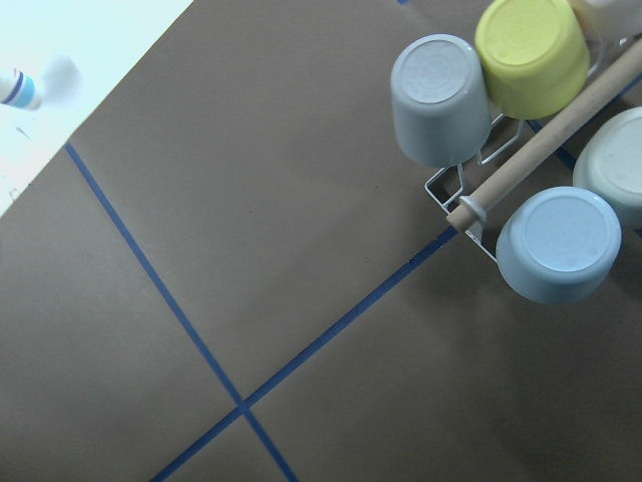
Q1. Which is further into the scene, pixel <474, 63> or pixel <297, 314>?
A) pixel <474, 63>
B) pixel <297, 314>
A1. B)

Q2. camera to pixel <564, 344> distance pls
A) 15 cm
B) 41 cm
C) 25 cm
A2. B)

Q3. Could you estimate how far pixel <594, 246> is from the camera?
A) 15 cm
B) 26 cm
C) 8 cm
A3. B)

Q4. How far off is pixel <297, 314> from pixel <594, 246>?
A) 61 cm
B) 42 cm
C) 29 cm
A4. C)

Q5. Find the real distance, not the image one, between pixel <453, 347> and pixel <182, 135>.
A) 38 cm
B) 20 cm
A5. A)

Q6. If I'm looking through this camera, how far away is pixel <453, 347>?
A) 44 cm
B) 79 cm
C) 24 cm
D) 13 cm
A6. A)

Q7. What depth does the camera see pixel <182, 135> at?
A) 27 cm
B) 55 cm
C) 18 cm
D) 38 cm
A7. B)

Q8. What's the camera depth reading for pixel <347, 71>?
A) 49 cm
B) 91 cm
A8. A)

